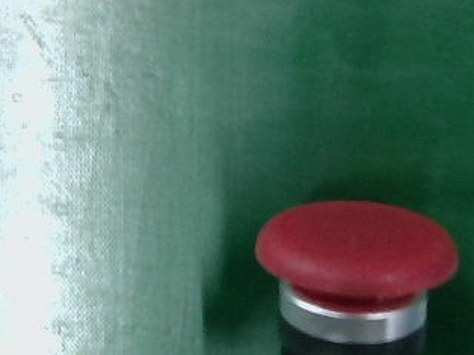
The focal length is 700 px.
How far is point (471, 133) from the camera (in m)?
0.15
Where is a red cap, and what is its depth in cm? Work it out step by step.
Position in the image: (349, 256)
Endpoints: (257, 256), (458, 256)
Span in the image = 458 − 257 = 201 px
Real span ≈ 4.0 cm
Depth = focal length × real span ÷ span in the image = 700 × 4.0 ÷ 201 = 13.9 cm
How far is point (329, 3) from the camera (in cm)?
14.9
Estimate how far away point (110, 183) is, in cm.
16.1
